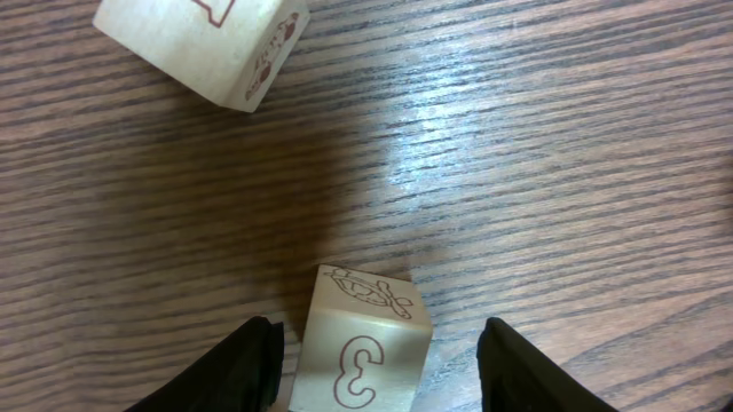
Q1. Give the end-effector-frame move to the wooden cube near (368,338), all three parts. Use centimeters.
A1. Right 0.1 centimetres, up 0.6 centimetres and back 0.6 centimetres.

